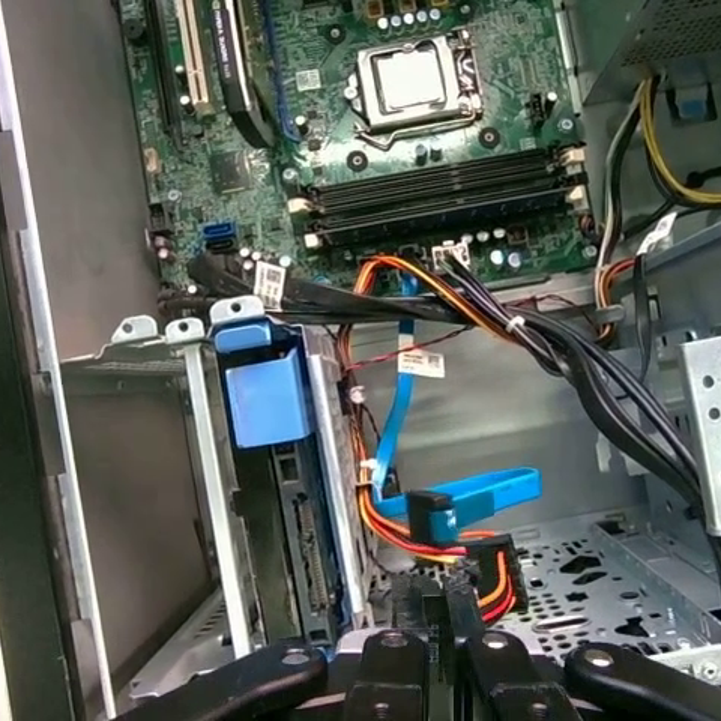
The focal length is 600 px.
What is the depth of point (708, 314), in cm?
22.8
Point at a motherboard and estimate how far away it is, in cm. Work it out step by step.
Pixel: (319, 134)
Endpoints: (141, 143), (580, 143)
Size in pixels = 580 - 141 = 439 px
Real size ~ 24.5 cm
Depth = focal length * real size / size in pixels = 600 * 24.5 / 439 = 33.5 cm
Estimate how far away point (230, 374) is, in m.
0.189
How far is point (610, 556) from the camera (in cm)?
29.4
